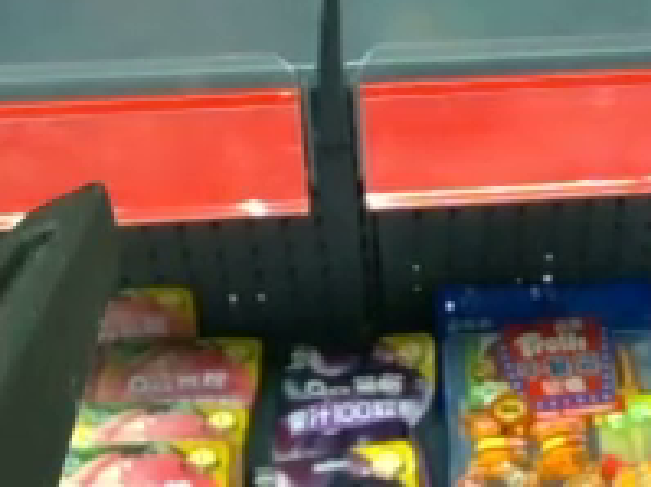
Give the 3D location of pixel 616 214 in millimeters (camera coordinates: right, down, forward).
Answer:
(215, -21, 768)

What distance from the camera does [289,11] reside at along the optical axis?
373 millimetres

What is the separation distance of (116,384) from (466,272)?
0.855ft

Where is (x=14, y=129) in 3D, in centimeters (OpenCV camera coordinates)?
(-9.4, -3.5, 34.6)

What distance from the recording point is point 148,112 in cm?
34.0

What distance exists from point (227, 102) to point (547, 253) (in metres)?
0.491

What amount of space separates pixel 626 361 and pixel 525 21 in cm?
43.0

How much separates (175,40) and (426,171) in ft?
0.306

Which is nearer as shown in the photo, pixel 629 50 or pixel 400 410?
pixel 629 50

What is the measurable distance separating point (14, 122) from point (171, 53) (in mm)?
52

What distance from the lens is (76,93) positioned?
343mm

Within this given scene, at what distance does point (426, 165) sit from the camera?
13.33 inches

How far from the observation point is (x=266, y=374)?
781 mm

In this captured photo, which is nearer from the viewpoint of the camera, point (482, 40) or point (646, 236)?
point (482, 40)

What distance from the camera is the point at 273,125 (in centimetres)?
33.8

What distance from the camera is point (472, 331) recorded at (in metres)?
0.752

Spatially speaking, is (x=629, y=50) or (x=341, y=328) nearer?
(x=629, y=50)

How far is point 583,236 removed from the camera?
0.778 metres

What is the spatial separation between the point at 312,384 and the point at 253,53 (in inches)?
17.18

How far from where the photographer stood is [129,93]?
0.342 m

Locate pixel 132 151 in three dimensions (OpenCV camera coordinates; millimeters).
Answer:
(-58, -28, 344)
